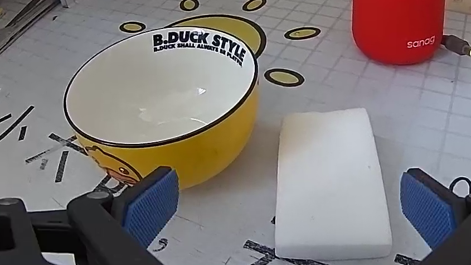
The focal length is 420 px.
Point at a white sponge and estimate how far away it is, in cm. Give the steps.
Position in the image: (331, 182)
Edges: (276, 189), (383, 182)
Size in the image = sqrt((383 - 276)**2 + (189 - 182)**2) = 107 px
Physical size ~ 5.8 cm
Distance from the camera = focal length * physical size / size in the image = 420 * 5.8 / 107 = 22.8 cm
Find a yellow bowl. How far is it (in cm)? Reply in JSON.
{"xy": [163, 115], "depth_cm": 26.7}
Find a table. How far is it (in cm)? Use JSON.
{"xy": [459, 112], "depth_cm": 29.1}
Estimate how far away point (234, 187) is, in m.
0.247
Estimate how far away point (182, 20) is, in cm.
42.8
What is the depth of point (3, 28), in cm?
44.3
